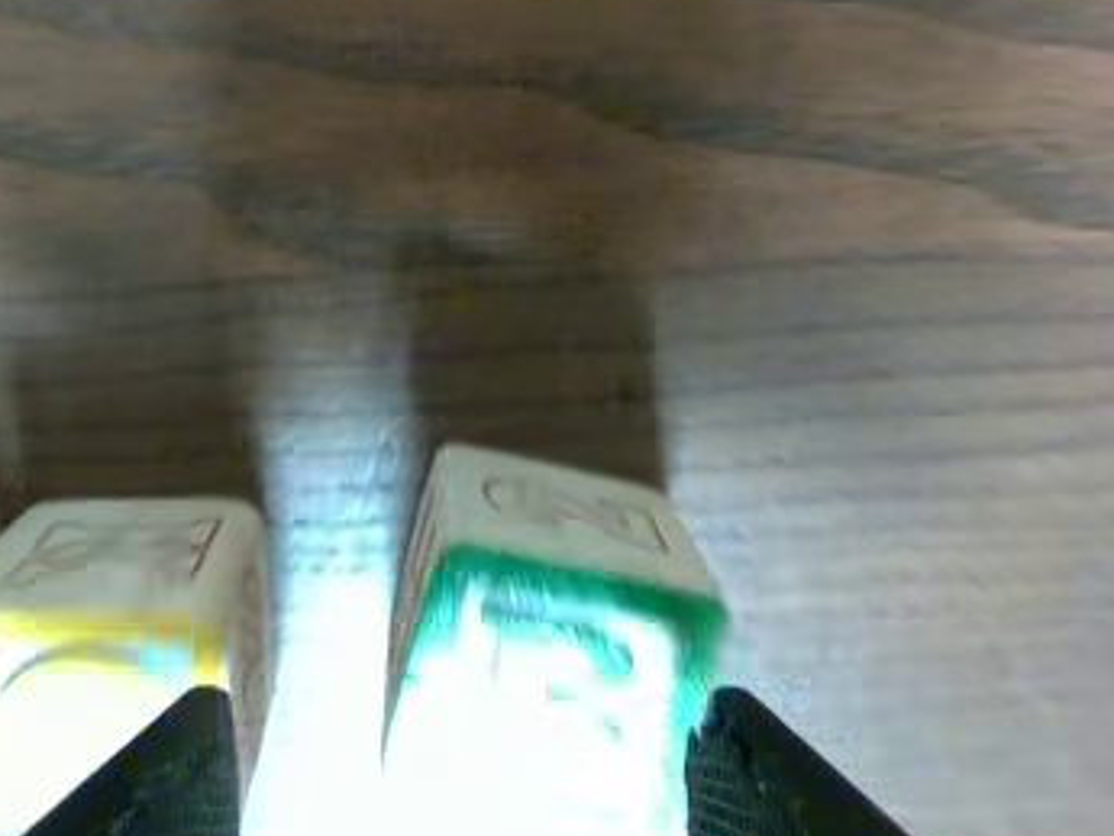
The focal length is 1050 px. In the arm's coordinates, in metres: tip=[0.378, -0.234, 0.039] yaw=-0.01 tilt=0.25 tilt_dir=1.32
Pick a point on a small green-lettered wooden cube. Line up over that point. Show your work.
Small green-lettered wooden cube: pixel (560, 618)
Where the gripper would land: (440, 692)
Error right in the image ~ 0.012 m
Error up in the image ~ 0.007 m
Image right, in the arm's axes = (cos(yaw), sin(yaw)) = (cos(-0.01), sin(-0.01)) = (1.000, -0.010)
Image up, in the arm's axes = (-sin(yaw), cos(yaw)) = (0.010, 1.000)
Move = error right * image right + error up * image up = 0.012 * (1.000, -0.010) + 0.007 * (0.010, 1.000) = (0.012, 0.007) m
Target = tip + move = (0.378, -0.234) + (0.012, 0.007) = (0.390, -0.227) m
Length of the move = sqrt(0.012**2 + 0.007**2) = 0.014 m
Lined up already (within 0.02 m)? 0.014 < 0.02, so yes
